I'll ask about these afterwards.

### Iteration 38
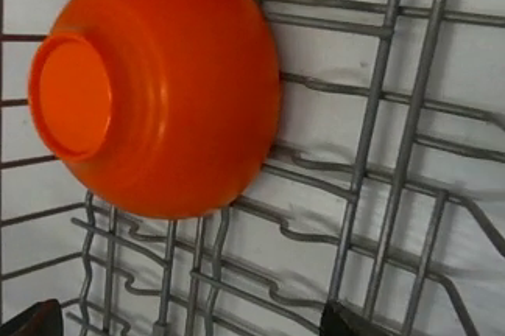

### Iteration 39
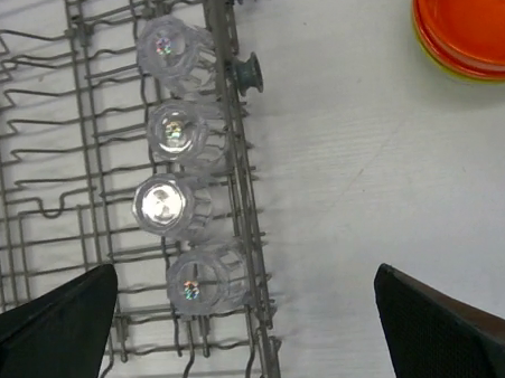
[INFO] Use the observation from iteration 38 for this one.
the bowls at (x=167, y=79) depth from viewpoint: 22 centimeters
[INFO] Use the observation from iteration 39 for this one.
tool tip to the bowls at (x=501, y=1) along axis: 22 centimeters
